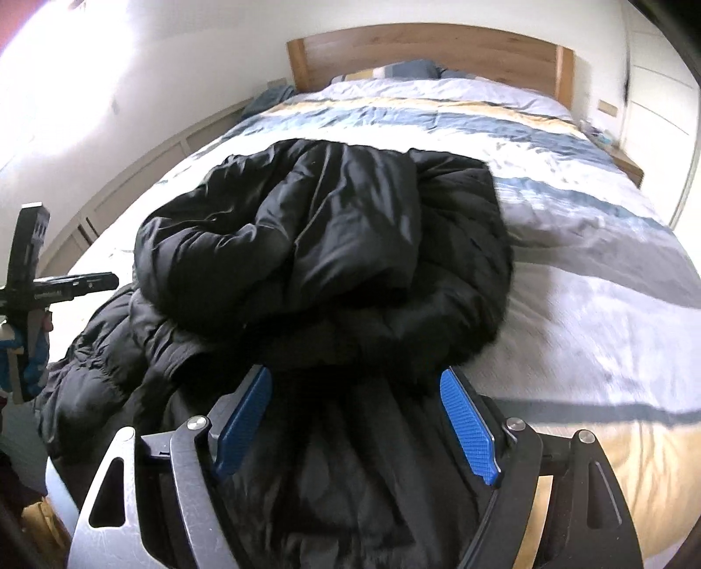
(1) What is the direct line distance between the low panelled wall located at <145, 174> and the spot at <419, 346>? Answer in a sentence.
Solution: I'd say 65.3 in.
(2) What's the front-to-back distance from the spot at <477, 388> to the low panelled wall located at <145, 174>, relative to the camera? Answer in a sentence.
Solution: That's about 32.3 in.
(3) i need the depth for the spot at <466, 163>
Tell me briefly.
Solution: Close to 11.0 in.
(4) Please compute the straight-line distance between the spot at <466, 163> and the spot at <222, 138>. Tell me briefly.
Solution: About 43.0 in.
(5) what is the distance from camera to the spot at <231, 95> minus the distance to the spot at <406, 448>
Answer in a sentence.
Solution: The gap is 48.0 in.
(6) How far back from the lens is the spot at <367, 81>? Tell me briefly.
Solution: Depth: 44.6 in.
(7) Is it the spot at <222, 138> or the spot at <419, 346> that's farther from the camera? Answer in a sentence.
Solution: The spot at <222, 138>, it's more distant.
